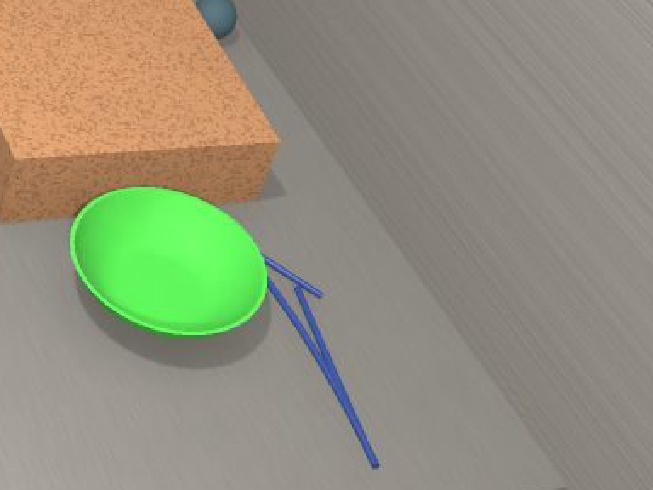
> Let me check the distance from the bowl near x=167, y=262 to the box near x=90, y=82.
14.3 cm
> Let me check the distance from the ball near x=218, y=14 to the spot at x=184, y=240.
26.2 cm
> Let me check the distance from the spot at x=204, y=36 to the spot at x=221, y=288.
22.5 cm
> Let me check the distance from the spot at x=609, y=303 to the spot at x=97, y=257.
49.0 cm
